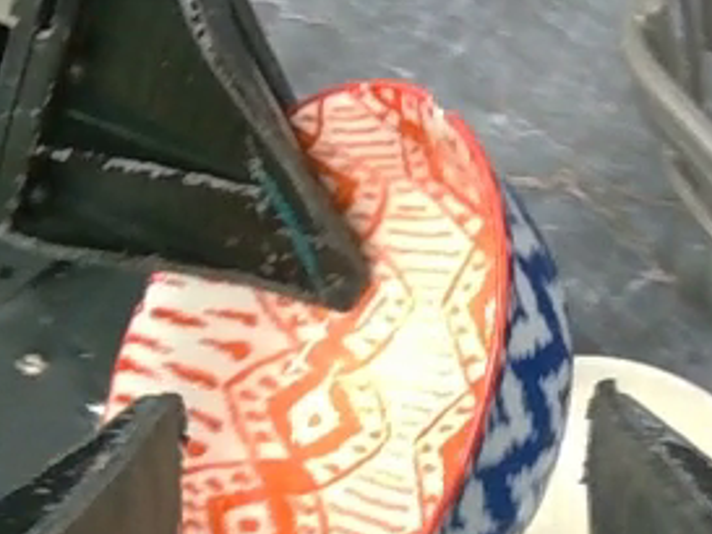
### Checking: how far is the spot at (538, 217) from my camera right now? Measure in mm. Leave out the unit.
383

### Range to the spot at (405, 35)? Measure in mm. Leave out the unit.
429

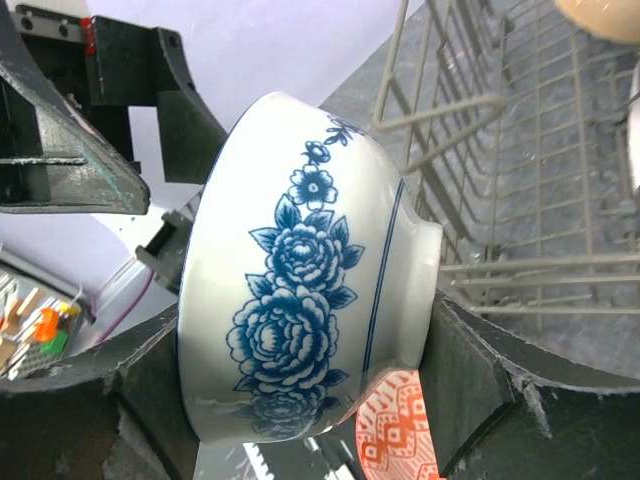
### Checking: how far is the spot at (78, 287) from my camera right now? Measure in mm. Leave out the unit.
767

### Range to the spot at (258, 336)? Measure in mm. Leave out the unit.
98

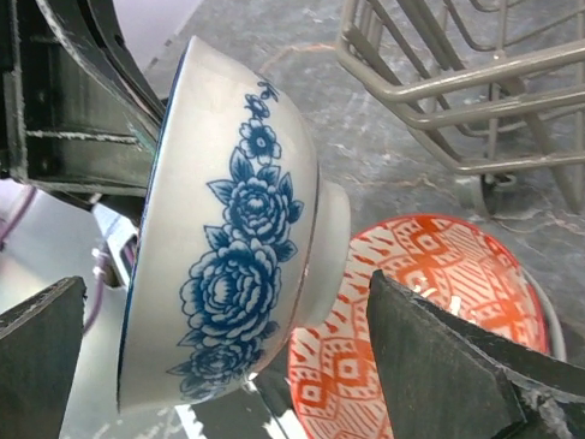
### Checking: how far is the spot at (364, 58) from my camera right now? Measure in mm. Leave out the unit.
217

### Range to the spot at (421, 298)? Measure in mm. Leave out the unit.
123

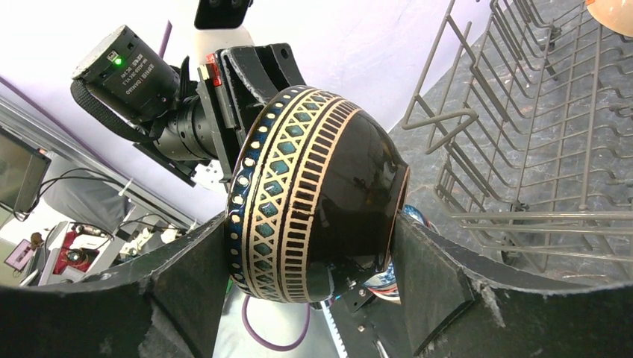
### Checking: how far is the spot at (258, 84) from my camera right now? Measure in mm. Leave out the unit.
202

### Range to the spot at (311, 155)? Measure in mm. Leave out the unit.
121

